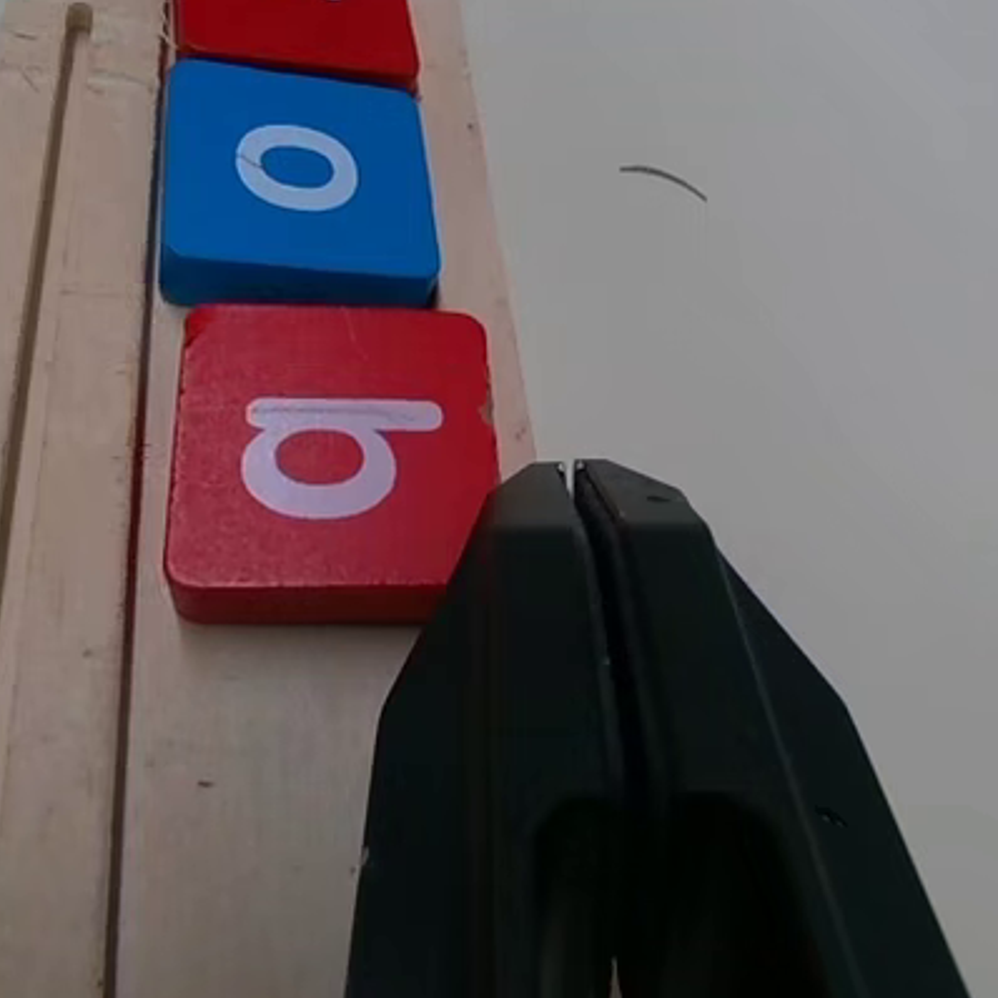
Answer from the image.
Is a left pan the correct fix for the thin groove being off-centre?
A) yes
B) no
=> A
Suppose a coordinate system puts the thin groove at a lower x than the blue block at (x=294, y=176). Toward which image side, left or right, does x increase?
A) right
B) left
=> A
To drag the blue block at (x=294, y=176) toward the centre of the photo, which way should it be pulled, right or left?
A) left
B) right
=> B
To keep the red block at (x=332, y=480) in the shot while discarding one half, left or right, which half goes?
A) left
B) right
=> B
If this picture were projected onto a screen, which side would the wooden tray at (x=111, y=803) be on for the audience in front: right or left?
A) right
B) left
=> B
